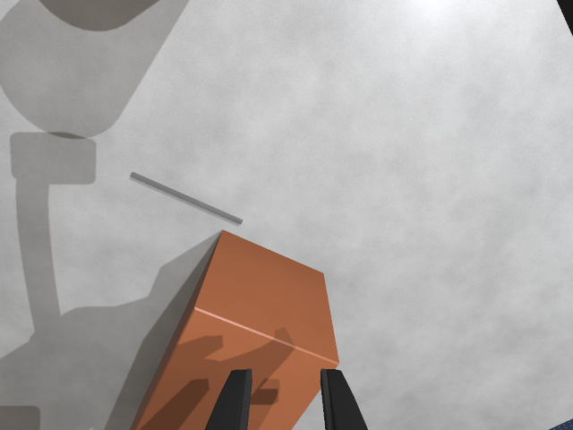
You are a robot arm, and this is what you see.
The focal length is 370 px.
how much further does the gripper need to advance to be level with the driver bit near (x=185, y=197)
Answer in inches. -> 4.8 in
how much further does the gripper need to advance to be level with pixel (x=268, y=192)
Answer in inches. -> 4.9 in
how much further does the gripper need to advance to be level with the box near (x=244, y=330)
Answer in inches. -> 1.3 in
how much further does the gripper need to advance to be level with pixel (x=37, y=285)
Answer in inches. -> 4.9 in
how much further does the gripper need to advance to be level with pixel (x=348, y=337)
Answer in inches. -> 4.9 in
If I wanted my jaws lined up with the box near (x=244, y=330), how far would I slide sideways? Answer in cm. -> Left: 2.1 cm
